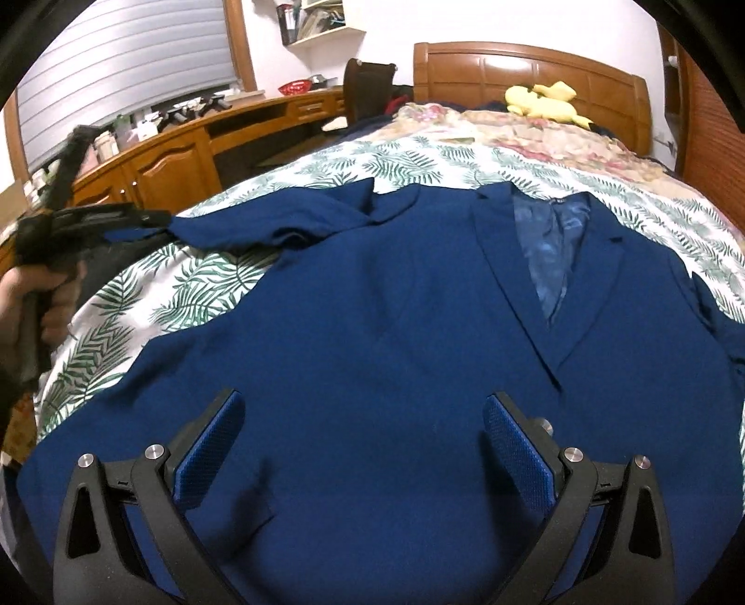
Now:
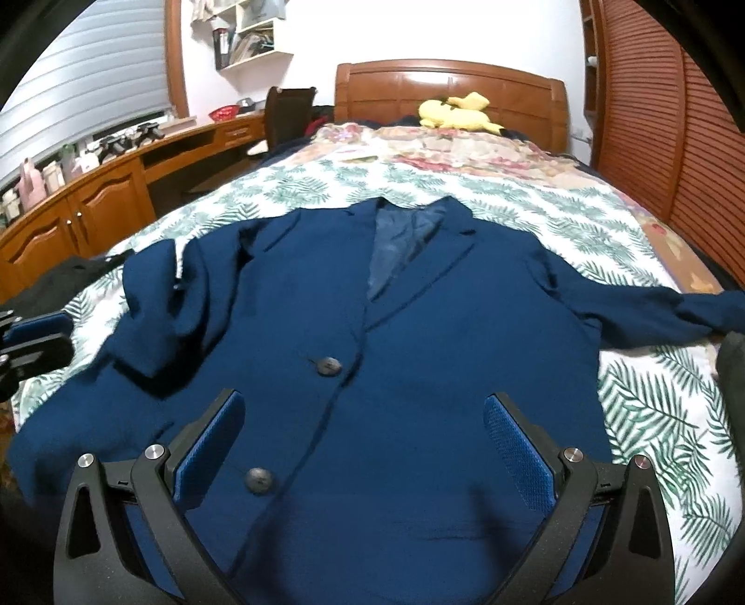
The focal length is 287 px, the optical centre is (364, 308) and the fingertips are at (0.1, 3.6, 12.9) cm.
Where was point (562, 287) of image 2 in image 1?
[717, 325]
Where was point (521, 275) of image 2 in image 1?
[681, 304]
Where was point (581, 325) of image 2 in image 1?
[734, 372]
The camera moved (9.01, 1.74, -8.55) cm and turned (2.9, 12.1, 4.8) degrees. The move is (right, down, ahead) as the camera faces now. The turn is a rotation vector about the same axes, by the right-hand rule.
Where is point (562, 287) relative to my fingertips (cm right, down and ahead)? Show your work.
Match in image 1: (717, 325)
Lens distortion: too large to triangulate
Estimated depth: about 25.6 cm
Right of the camera: about 21.4 cm
Down from the camera: about -2.3 cm
Offset = (right, down, depth) - fingertips = (21.4, -2.3, 25.6) - (0.1, 3.6, 12.9) = (21.3, -5.9, 12.7) cm
Would closing now pinch that exact spot? no
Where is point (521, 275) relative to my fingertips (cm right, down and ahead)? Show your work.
Match in image 1: (681, 304)
Lens distortion: too large to triangulate
Estimated depth: about 29.3 cm
Right of the camera: about 18.1 cm
Down from the camera: about -3.9 cm
Offset = (right, down, depth) - fingertips = (18.1, -3.9, 29.3) - (0.1, 3.6, 12.9) = (18.0, -7.5, 16.4) cm
Would closing now pinch that exact spot? no
